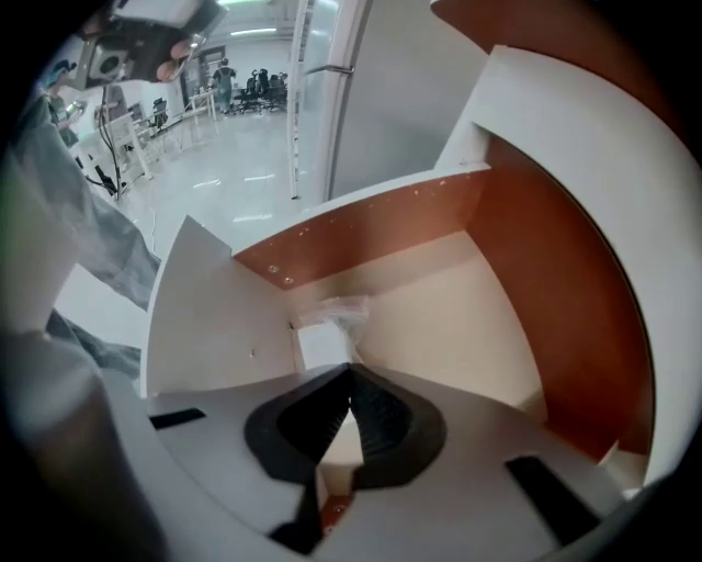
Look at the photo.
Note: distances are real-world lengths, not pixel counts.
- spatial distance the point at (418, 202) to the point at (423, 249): 0.077 m
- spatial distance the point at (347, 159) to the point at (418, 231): 0.356 m
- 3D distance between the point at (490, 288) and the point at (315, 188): 0.508 m
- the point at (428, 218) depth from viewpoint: 0.168 m
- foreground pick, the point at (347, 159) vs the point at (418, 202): the point at (418, 202)
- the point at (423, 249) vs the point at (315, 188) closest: the point at (423, 249)
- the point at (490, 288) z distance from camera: 0.175 m
